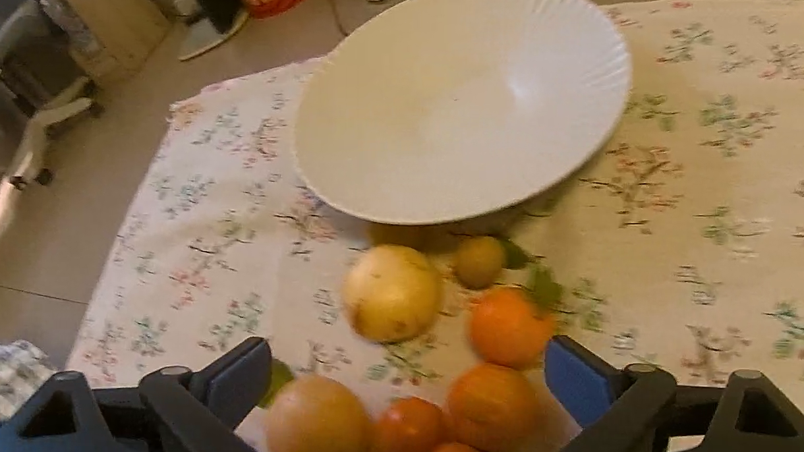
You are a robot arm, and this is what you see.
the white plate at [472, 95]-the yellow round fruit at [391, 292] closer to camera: the yellow round fruit
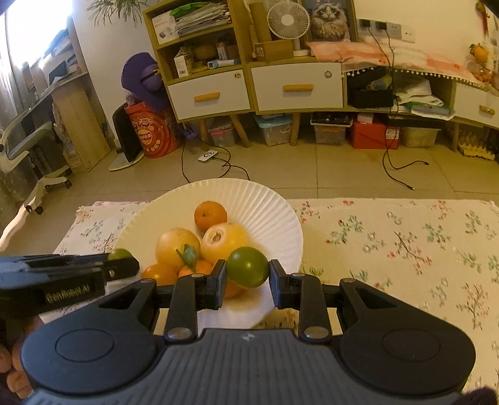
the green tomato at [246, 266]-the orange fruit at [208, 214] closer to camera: the green tomato
